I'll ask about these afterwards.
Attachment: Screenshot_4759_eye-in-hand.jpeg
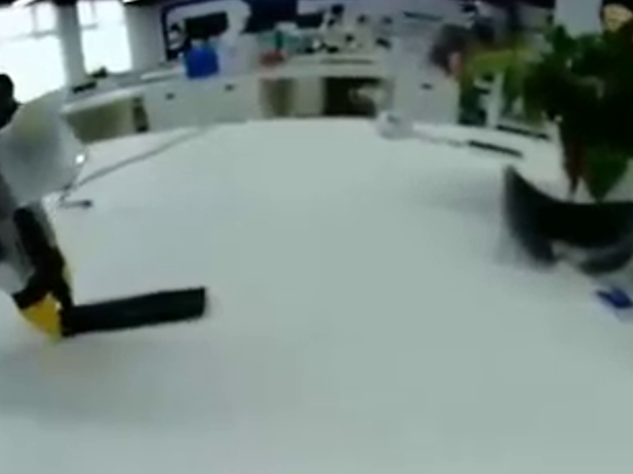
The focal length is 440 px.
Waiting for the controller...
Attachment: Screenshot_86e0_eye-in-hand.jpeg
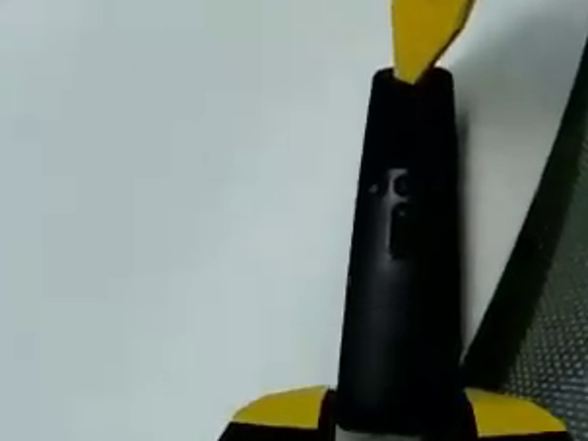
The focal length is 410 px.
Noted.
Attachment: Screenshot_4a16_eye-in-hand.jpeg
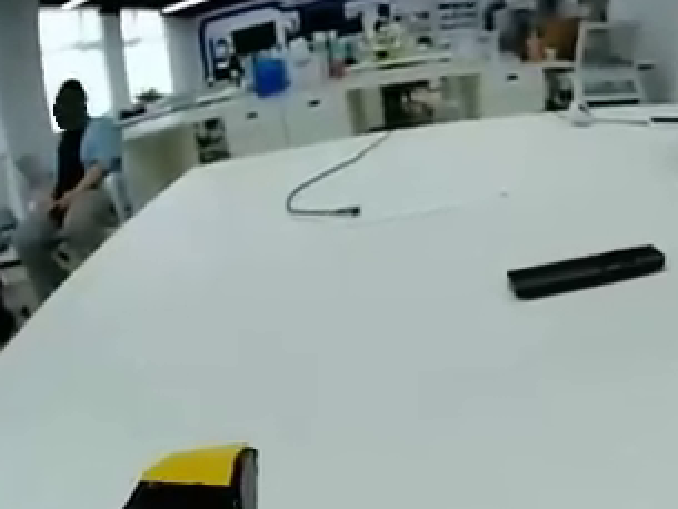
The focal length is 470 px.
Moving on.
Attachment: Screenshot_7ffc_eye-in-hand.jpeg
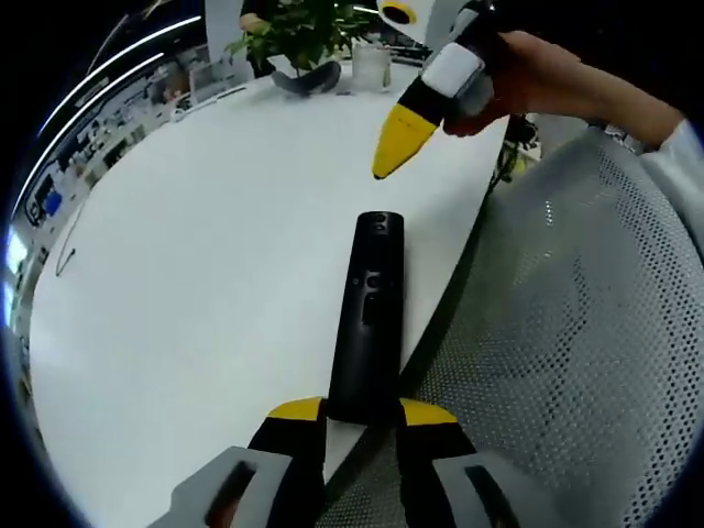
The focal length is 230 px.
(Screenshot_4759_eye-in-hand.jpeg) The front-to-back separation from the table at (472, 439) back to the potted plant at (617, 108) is 14.6 centimeters.
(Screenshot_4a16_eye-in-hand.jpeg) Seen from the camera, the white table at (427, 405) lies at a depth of 30.3 centimeters.
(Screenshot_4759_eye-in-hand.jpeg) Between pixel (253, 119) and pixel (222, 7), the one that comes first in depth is pixel (253, 119).
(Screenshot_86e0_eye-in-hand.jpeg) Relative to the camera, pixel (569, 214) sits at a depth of 14.2 centimeters.
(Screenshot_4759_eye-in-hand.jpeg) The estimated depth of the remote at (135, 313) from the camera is 35.4 centimeters.
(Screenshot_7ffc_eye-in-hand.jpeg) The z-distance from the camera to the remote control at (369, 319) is 12.0 centimeters.
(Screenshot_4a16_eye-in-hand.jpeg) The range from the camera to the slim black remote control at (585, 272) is 37.7 centimeters.
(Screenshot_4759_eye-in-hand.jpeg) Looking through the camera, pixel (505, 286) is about 39.7 centimeters away.
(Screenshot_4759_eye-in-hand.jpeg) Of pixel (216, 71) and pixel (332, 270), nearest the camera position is pixel (332, 270).
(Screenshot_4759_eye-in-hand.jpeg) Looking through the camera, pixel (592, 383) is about 27.7 centimeters away.
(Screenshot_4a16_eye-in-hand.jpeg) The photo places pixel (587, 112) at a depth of 89.3 centimeters.
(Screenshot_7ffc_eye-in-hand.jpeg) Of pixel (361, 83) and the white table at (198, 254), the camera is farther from pixel (361, 83).
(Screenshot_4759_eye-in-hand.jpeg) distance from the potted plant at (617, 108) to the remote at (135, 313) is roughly 52.6 centimeters
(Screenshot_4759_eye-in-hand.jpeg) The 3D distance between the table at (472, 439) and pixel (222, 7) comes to 515.8 centimeters.
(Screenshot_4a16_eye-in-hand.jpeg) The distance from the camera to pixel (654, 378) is 25.6 centimeters.
